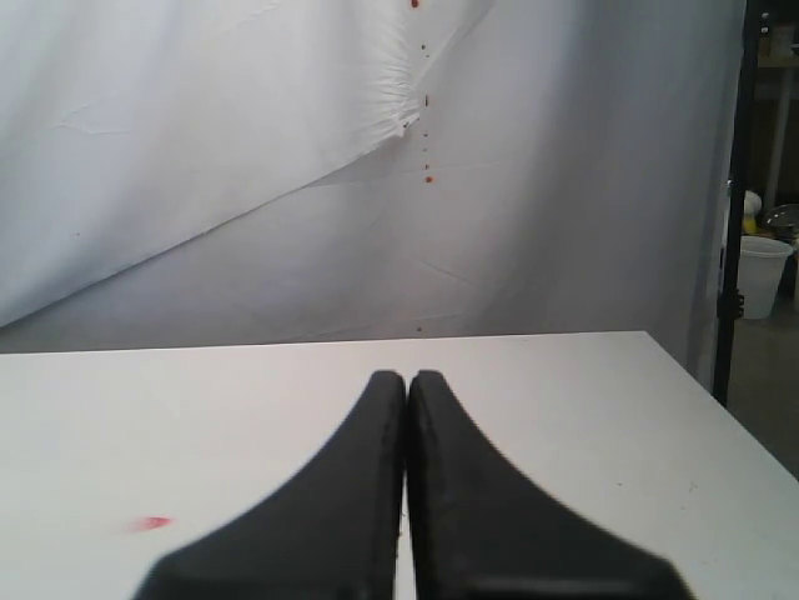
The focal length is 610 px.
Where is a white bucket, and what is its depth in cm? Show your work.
Location: (764, 255)
Opposite edges: (759, 318), (767, 238)
Size in pixels = √((767 - 759)² + (318 - 238)²) = 80 px
Real size ≈ 32.4 cm
Depth = focal length × real size / size in pixels = 610 × 32.4 / 80 = 247.1 cm
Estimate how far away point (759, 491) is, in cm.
45.4
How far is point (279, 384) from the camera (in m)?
0.617
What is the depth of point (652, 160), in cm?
94.9
